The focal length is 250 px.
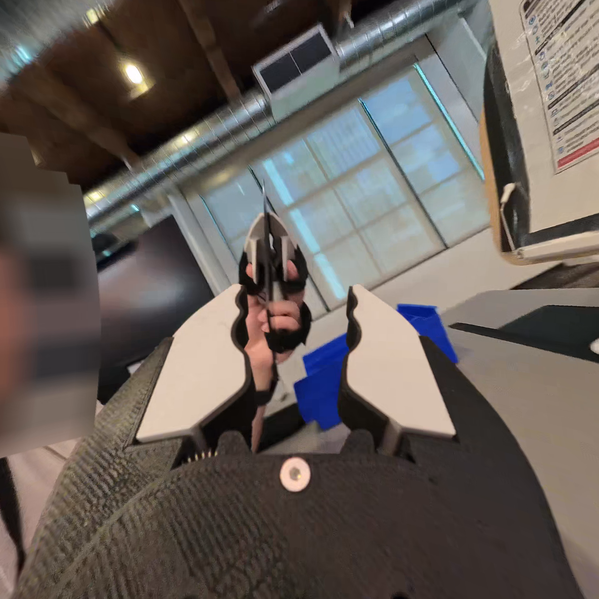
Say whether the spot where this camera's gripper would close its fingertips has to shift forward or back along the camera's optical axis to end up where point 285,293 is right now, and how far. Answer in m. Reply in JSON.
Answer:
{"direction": "forward", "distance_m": 0.158}

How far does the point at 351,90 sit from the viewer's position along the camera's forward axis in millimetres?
2915

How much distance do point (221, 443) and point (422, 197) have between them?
3.460 m

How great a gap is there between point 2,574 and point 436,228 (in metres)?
3.462

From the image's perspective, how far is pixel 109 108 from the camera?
7.662 feet

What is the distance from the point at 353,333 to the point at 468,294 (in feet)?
10.764

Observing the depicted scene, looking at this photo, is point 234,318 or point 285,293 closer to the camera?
point 234,318

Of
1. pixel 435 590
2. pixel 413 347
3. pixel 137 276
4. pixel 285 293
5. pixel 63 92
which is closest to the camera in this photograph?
pixel 435 590

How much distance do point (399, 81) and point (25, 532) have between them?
13.640 feet

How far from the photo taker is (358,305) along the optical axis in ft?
0.358

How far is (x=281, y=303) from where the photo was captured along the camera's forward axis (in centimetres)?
30.1

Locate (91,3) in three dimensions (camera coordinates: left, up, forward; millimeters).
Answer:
(1006, 1430, 1216)

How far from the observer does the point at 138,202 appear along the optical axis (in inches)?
101.00

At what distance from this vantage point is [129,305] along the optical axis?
1.615m

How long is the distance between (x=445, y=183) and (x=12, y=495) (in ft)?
12.060

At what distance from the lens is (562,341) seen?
0.338 metres

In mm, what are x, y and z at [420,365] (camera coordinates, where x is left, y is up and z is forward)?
(-38, -21, 80)

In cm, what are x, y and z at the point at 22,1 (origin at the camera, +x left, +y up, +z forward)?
(122.3, 131.7, 111.2)

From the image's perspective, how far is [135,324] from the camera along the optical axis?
1.609m

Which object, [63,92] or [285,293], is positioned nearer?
[285,293]

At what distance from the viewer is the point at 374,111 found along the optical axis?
2981 millimetres

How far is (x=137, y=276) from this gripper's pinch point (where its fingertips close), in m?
1.805

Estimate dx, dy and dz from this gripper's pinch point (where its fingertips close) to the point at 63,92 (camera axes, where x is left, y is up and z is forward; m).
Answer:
(1.812, 1.588, 1.788)

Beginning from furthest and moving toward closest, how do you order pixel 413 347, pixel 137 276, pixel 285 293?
pixel 137 276 > pixel 285 293 > pixel 413 347

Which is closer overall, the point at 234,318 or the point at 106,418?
the point at 106,418

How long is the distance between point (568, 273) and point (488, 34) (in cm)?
243.5

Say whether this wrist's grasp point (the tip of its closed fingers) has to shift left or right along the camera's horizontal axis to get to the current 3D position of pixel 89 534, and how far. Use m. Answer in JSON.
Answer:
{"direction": "left", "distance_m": 0.037}
